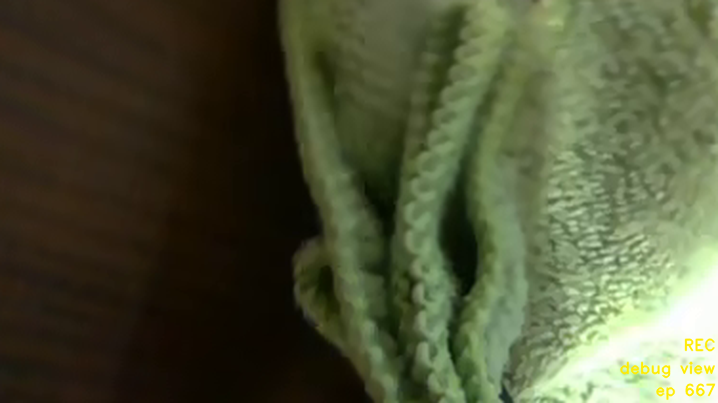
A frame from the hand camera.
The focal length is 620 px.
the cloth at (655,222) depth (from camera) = 10 cm.
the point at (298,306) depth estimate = 10 cm.
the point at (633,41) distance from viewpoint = 10 cm.
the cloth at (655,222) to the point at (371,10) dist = 6 cm.
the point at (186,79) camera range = 9 cm.
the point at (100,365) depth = 8 cm.
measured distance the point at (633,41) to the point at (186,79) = 7 cm.
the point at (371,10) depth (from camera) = 9 cm.
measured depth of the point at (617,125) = 10 cm.
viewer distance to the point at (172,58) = 8 cm.
